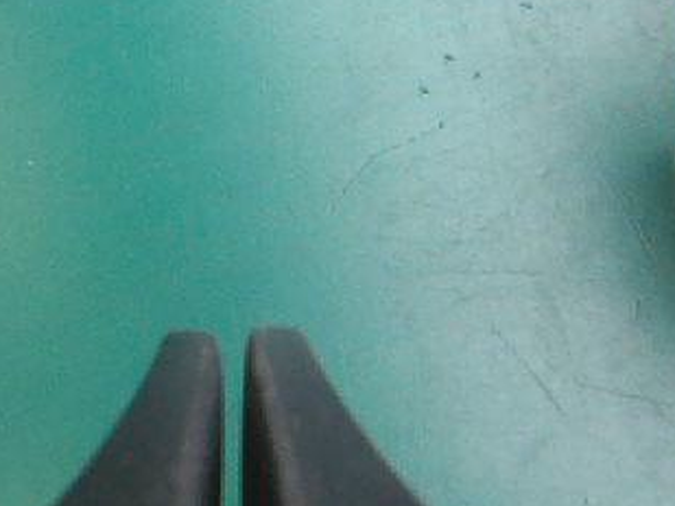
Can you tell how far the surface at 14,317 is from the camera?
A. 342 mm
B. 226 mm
A
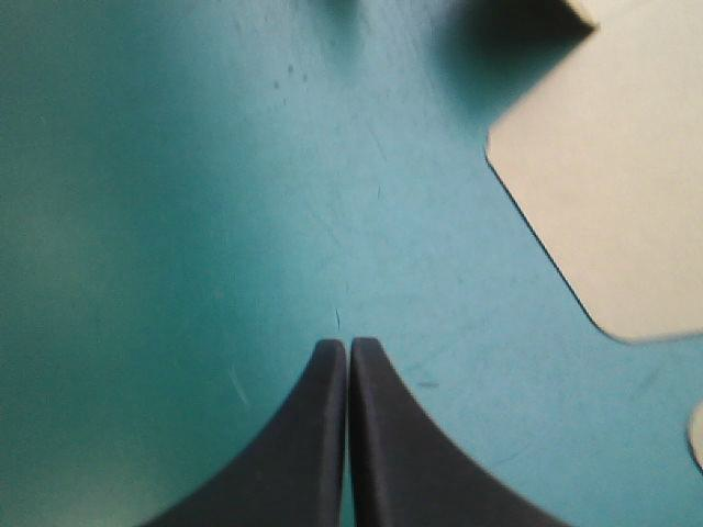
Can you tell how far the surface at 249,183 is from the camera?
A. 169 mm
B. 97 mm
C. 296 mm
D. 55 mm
C
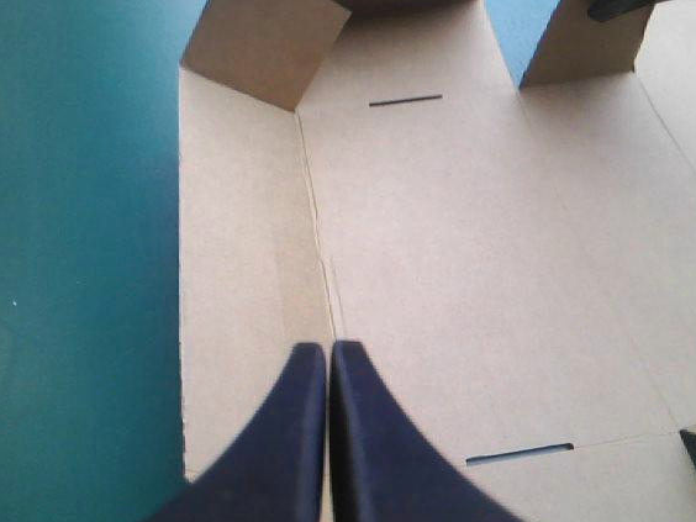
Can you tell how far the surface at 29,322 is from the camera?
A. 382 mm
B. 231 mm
A
